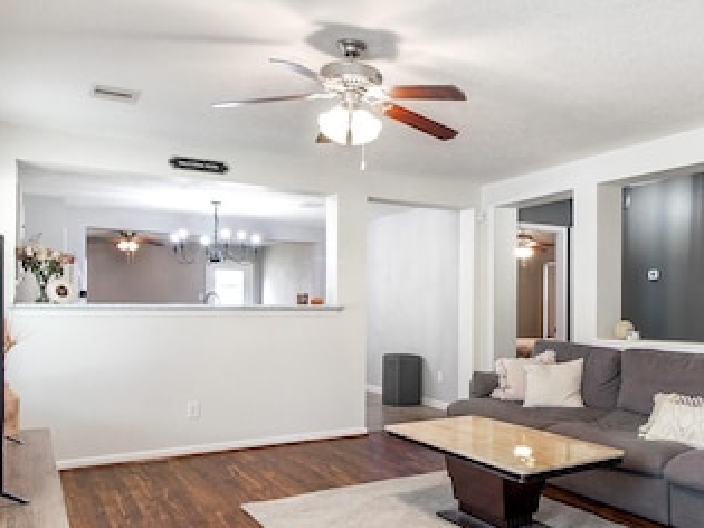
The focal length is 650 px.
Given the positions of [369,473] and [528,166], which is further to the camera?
[528,166]

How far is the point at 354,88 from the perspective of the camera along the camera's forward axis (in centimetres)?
338

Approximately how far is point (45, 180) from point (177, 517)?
4332 mm

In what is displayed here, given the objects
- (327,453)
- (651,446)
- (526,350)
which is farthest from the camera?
(526,350)

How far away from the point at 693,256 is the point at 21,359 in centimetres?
569

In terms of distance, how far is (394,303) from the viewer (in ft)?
27.7

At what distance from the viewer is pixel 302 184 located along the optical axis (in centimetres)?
598

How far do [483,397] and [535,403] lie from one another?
0.59m

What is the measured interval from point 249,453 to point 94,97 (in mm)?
2823

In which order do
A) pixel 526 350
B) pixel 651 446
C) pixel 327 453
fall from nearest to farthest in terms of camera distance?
1. pixel 651 446
2. pixel 327 453
3. pixel 526 350

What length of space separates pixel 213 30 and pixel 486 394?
3384 millimetres

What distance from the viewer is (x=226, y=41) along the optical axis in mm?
3436

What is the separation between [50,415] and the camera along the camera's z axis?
516 centimetres

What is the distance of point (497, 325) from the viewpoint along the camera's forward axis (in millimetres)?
6655

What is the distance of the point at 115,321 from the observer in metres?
5.38

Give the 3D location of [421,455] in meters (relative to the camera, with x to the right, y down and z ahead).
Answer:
(0.57, 1.53, 5.13)

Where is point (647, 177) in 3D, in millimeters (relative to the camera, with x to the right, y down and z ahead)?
(2345, -693, 4878)

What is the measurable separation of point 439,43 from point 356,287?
10.4 feet

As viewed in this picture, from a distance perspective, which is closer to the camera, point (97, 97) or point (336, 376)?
point (97, 97)

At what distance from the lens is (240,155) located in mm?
5746

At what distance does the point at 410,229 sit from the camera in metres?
8.11

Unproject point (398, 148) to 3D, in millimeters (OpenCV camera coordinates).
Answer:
(420, -923, 5401)

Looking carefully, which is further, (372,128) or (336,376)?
(336,376)
